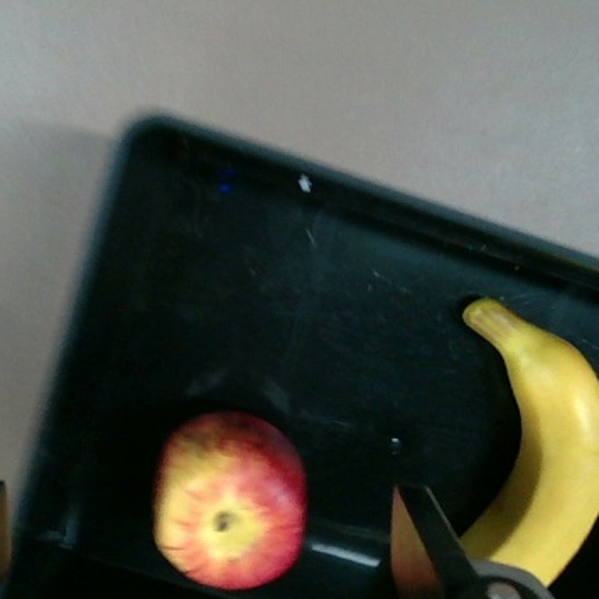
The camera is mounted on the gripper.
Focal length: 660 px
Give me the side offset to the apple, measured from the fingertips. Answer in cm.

0.5 cm right

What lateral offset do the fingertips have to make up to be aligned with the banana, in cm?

15.0 cm right

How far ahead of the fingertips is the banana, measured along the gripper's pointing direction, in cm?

12.5 cm

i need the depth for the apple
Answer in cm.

27.0 cm

